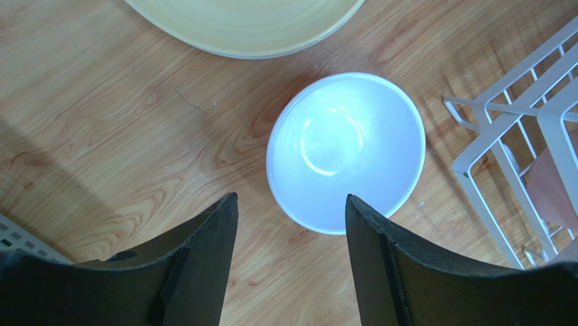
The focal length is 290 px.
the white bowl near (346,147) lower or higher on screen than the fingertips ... Higher
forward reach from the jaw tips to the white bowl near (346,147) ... 9.1 centimetres
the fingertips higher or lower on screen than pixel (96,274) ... Higher
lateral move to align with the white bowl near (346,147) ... Right by 4.5 centimetres
